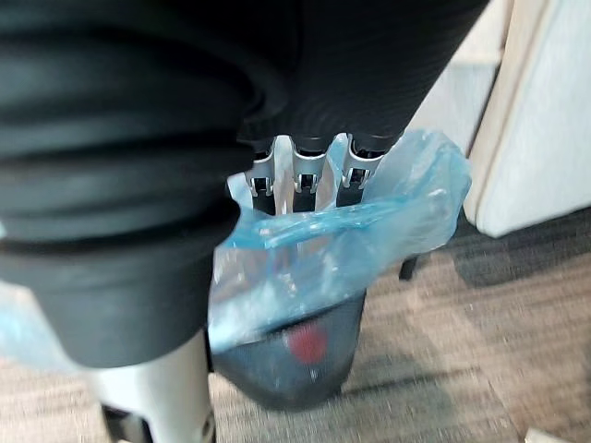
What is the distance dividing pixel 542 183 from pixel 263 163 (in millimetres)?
391

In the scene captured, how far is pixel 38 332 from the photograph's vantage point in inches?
6.22

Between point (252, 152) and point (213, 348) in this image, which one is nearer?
point (252, 152)

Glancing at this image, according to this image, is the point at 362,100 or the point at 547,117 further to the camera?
the point at 547,117

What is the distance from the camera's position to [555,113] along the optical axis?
0.271 meters

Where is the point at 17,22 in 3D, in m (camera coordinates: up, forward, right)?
(0.026, 0.032, -0.033)

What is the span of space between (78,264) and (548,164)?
443 millimetres

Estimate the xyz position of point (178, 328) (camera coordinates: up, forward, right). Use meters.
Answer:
(-0.022, 0.065, -0.025)

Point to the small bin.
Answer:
(269,378)

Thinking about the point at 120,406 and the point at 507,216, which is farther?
the point at 507,216

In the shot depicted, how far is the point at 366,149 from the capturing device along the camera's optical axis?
0.109 metres

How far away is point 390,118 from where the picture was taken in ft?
0.232

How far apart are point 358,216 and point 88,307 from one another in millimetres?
114

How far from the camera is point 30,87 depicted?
0.034 metres

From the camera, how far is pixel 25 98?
35mm

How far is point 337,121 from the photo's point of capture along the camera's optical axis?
0.236 feet

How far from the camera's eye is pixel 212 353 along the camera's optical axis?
176mm
